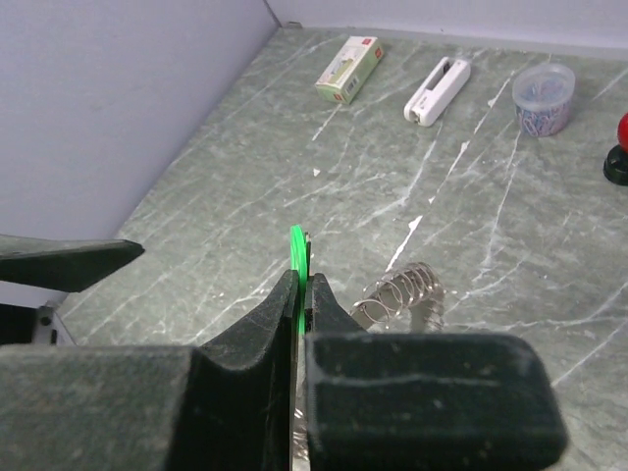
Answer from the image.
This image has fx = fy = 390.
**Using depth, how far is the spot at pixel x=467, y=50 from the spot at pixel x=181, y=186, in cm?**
52.0 cm

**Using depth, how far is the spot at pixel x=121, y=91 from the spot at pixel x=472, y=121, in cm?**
57.3 cm

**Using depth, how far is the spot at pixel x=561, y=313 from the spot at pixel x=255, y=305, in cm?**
34.6 cm

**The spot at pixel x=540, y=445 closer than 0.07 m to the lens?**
Yes

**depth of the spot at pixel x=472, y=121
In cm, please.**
49.5 cm

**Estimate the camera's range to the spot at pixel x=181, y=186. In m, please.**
0.698 m

